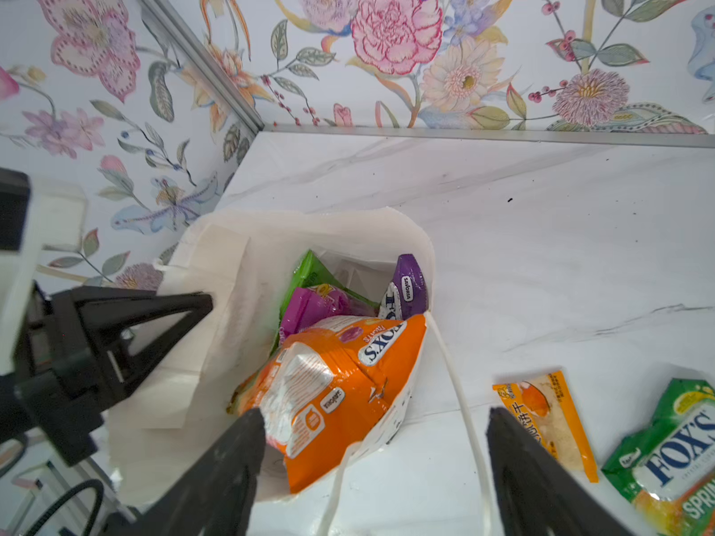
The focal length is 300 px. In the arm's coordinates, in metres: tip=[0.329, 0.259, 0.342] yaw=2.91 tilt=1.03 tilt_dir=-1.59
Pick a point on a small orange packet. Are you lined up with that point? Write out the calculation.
Small orange packet: pixel (537, 400)
Going straight down, the gripper lands at: (462, 435)
Offset right in the image ~ 0.087 m
Offset up in the image ~ 0.029 m
Image right, in the arm's axes = (cos(yaw), sin(yaw)) = (cos(2.91), sin(2.91)) = (-0.973, 0.230)
Image up, in the arm's axes = (-sin(yaw), cos(yaw)) = (-0.230, -0.973)
Move = offset right * image right + offset up * image up = 0.087 * (-0.973, 0.230) + 0.029 * (-0.230, -0.973) = (-0.091, -0.008) m
Goal = tip + move = (0.329, 0.259) + (-0.091, -0.008) = (0.238, 0.251) m
Length of the move = sqrt((-0.091)**2 + (-0.008)**2) = 0.091 m
Lined up (within 0.02 m)? 0.091 >= 0.02, so no
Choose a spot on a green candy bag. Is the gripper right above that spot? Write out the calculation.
Green candy bag: pixel (704, 477)
Going straight down, the gripper lands at: (462, 435)
Offset right in the image ~ 0.201 m
Offset up in the image ~ -0.033 m
Image right, in the arm's axes = (cos(yaw), sin(yaw)) = (cos(2.91), sin(2.91)) = (-0.973, 0.230)
Image up, in the arm's axes = (-sin(yaw), cos(yaw)) = (-0.230, -0.973)
Move = offset right * image right + offset up * image up = 0.201 * (-0.973, 0.230) + (-0.033) * (-0.230, -0.973) = (-0.188, 0.078) m
Goal = tip + move = (0.329, 0.259) + (-0.188, 0.078) = (0.141, 0.337) m
Length of the move = sqrt((-0.188)**2 + 0.078**2) = 0.204 m
Lined up (within 0.02 m)? 0.204 >= 0.02, so no
